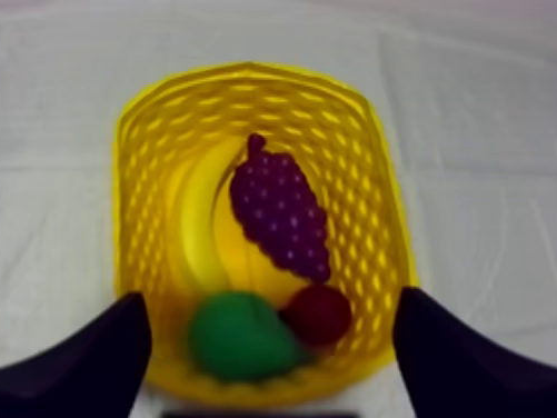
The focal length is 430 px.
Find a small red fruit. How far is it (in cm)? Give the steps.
Location: (320, 314)
Edges: (297, 293), (341, 337)
Span in pixels = √((341 - 297)² + (337 - 293)²) = 62 px
Real span ≈ 4.5 cm
Distance = focal length × real span / span in pixels = 430 × 4.5 / 62 = 31.2 cm
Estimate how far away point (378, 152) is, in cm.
29.7
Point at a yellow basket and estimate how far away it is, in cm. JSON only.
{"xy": [370, 189], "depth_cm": 31.3}
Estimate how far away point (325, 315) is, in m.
0.299
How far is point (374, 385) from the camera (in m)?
0.330
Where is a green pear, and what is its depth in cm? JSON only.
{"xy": [236, 336], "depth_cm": 22.0}
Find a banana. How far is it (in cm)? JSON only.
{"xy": [195, 222], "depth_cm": 31.9}
